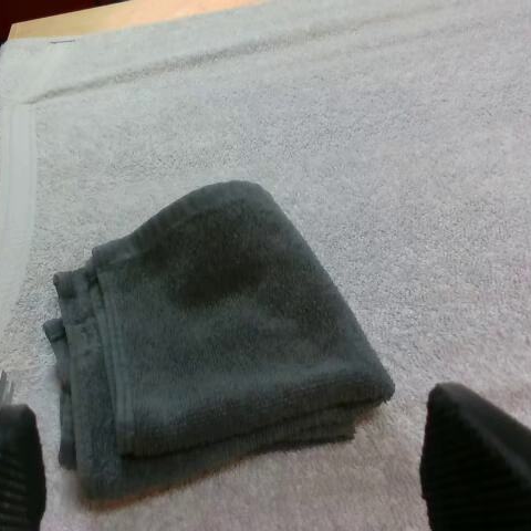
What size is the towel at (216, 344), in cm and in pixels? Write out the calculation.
Real size ≈ 15.8 cm
Endpoints: (62, 436), (330, 278)
Size in pixels = √((330 - 62)² + (436 - 278)²) = 311 px
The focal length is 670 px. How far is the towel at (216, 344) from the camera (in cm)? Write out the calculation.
Distance = focal length · real size / size in pixels = 670 · 15.8 / 311 = 34.0 cm
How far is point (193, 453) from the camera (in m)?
0.32
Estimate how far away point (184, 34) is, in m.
0.60
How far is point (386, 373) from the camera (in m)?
0.31
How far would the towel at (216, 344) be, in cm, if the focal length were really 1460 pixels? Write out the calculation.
Distance = focal length · real size / size in pixels = 1460 · 15.8 / 311 = 74.2 cm
